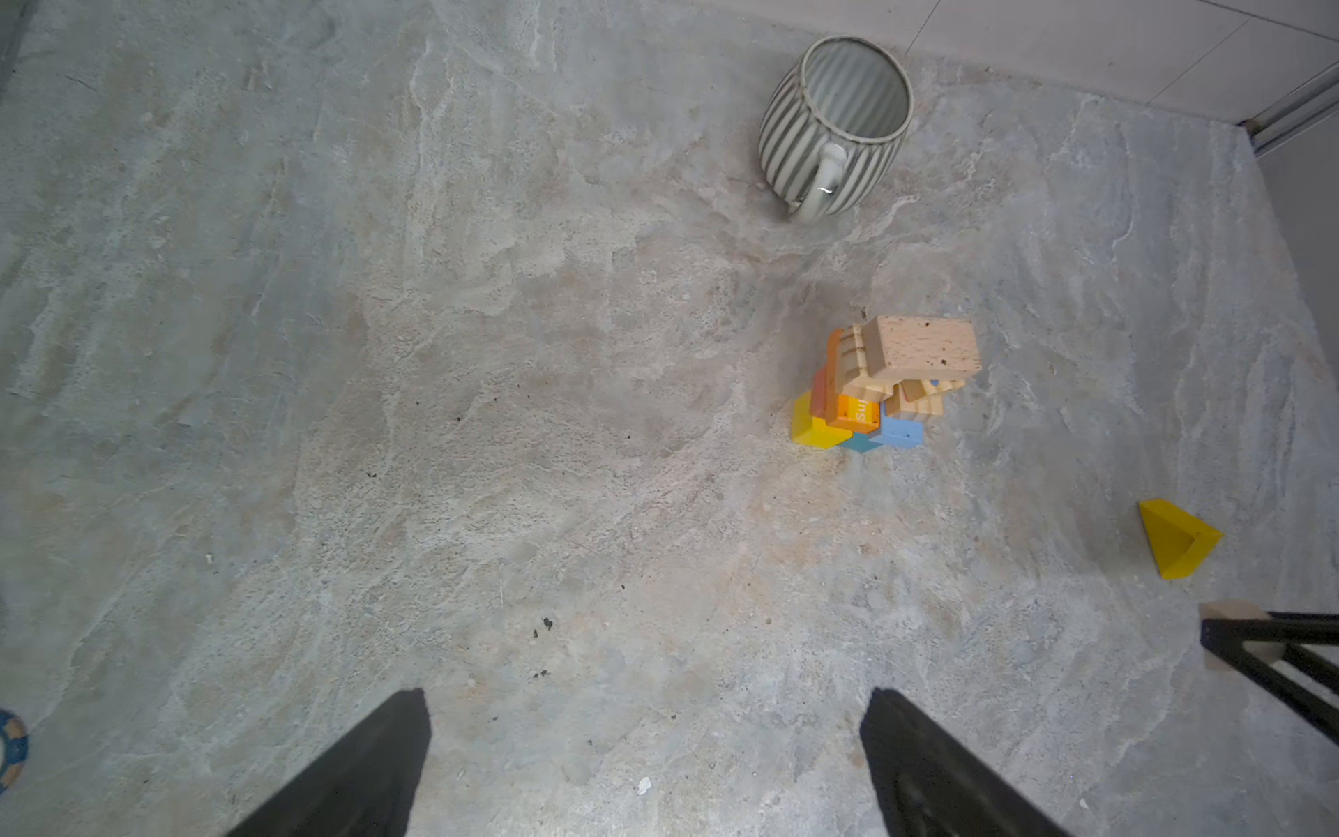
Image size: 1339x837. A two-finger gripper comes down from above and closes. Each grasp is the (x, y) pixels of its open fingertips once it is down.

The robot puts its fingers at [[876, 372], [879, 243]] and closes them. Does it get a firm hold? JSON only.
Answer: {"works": false, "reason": "finger_hits_object"}

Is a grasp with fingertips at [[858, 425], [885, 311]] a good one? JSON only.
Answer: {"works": true}

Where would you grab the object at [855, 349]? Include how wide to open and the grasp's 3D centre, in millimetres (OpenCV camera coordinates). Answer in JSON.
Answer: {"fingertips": [[822, 354], [955, 397]], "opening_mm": 89, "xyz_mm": [145, -39, 280]}

